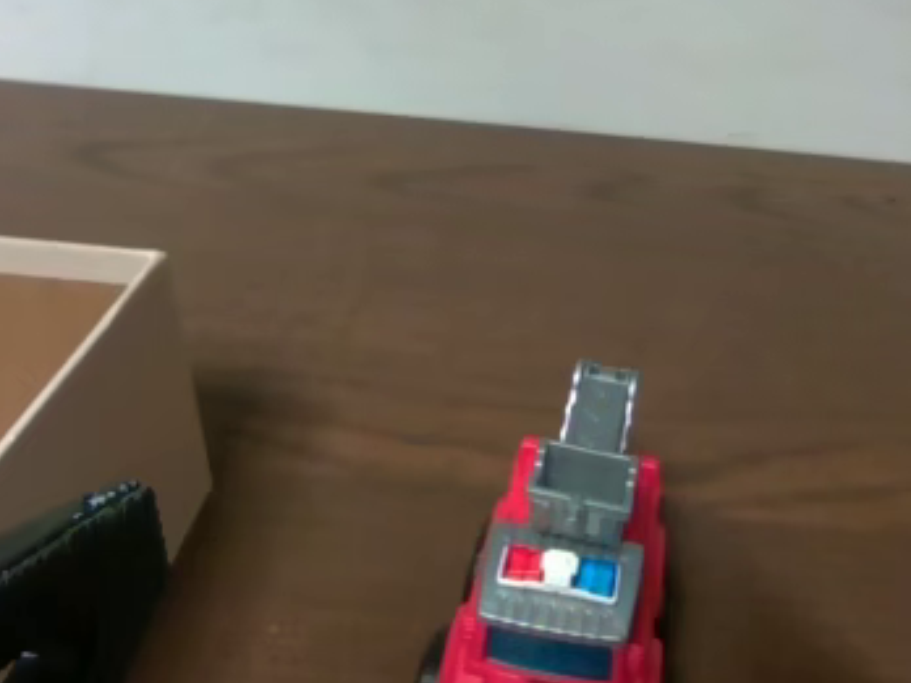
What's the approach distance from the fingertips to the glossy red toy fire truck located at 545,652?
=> The glossy red toy fire truck located at 545,652 is 7.8 centimetres ahead.
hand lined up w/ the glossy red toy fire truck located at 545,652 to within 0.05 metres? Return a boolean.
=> False
